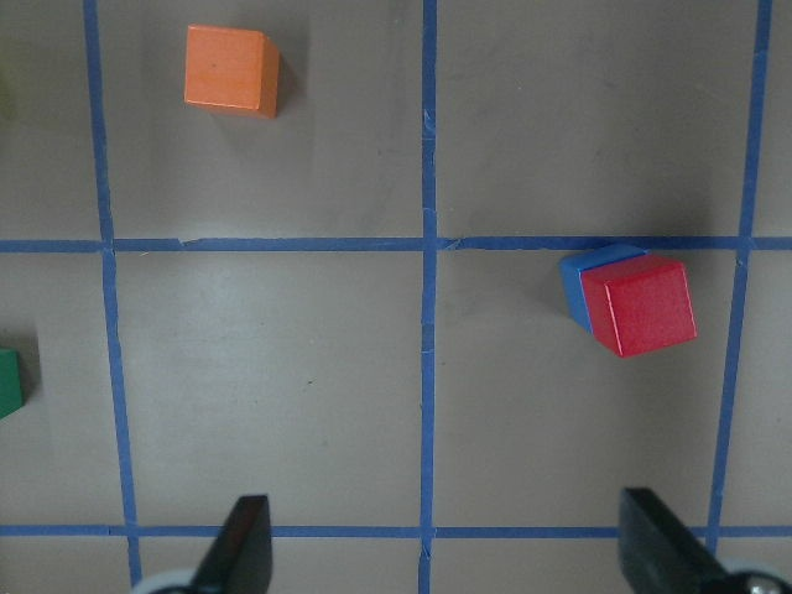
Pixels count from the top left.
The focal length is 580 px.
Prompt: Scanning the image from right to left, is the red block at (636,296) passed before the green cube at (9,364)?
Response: Yes.

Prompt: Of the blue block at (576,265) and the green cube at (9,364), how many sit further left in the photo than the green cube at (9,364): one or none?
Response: None.

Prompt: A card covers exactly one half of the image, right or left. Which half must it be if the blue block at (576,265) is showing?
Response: Left.

